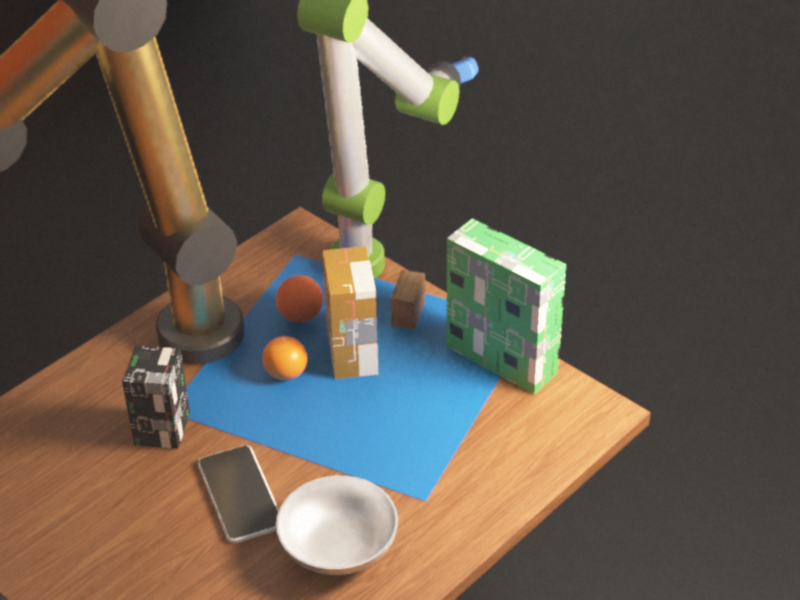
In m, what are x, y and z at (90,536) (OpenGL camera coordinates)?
(-0.410, -0.313, -1.983)

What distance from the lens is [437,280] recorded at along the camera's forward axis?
3.320 meters

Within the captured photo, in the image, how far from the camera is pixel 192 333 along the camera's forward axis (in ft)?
7.277

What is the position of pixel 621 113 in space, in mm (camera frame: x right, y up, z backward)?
(562, 473, -3800)

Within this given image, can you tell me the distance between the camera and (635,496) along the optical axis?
9.306 ft

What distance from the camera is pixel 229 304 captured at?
2274 millimetres

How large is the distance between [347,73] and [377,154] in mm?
1583

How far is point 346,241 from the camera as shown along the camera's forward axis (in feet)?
7.634

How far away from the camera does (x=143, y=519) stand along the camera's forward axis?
2.003 metres

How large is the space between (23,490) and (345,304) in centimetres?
51.0

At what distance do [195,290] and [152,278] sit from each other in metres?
1.206

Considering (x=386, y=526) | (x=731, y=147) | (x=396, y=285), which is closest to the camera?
(x=386, y=526)

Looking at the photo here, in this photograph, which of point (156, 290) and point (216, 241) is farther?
point (156, 290)

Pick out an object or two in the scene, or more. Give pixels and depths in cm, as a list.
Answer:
- block (407, 300): 223.9 cm
- box (504, 305): 210.3 cm

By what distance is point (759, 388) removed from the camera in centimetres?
304.9

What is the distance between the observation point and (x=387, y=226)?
3.468 metres

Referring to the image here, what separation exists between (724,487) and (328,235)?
0.954 metres
